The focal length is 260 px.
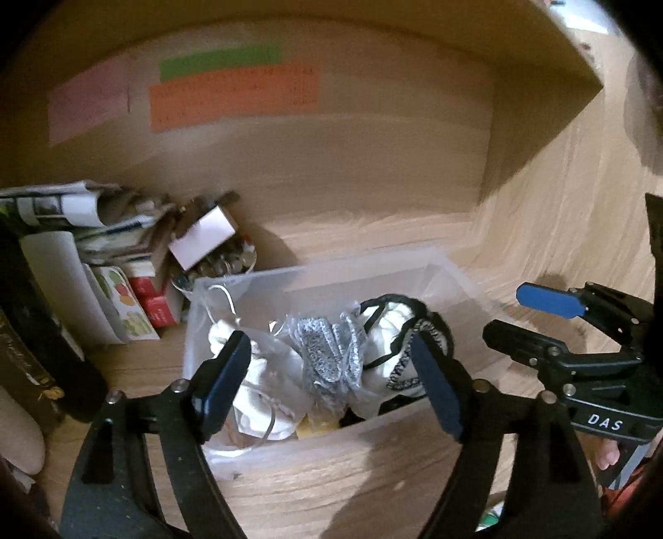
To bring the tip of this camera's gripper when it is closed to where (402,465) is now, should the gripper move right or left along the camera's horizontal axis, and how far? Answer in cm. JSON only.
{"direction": "right", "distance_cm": 5.7}

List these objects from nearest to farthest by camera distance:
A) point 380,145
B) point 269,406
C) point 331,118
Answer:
point 269,406
point 331,118
point 380,145

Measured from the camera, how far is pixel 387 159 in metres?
0.334

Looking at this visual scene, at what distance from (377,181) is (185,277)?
11.17 inches

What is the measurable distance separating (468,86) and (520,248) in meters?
0.286

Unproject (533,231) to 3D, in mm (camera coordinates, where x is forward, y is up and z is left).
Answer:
(313, 58, -329)

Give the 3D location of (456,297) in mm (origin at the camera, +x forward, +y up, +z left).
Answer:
(243, -32, -133)

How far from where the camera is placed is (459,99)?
0.299 m

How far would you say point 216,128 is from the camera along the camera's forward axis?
0.798 feet

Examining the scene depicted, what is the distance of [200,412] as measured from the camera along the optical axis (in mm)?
66

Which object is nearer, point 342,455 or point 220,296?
point 342,455

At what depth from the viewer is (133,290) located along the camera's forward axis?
201 millimetres

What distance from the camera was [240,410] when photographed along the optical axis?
0.131 meters

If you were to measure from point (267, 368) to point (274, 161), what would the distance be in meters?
0.245

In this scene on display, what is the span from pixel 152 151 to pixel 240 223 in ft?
0.512

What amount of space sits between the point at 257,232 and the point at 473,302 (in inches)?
10.99

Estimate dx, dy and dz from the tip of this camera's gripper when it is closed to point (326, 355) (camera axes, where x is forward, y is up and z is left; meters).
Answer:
(0.027, -0.022, 0.002)

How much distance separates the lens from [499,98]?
0.965 feet

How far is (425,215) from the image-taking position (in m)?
0.409

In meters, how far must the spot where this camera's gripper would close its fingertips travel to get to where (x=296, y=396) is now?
0.052

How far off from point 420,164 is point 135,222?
0.380m

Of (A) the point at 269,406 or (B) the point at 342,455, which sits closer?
(A) the point at 269,406

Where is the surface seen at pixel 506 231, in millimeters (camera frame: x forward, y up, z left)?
(370, 64, -314)

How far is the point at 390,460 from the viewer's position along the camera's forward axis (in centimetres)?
15.3

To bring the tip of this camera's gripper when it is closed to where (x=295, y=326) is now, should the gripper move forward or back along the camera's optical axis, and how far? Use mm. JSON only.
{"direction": "forward", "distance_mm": 52}

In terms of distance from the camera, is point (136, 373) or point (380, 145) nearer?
point (136, 373)

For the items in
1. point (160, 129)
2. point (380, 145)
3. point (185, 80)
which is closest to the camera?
point (185, 80)
